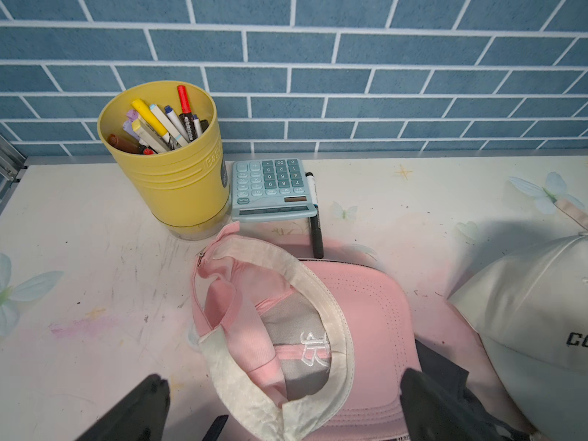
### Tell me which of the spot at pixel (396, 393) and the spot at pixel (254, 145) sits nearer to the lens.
spot at pixel (396, 393)

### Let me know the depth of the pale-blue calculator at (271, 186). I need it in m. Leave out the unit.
0.386

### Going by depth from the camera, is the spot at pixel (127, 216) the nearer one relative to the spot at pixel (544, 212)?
yes

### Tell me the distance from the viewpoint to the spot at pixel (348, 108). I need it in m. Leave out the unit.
0.424

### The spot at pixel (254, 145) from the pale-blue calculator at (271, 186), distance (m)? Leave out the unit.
0.112

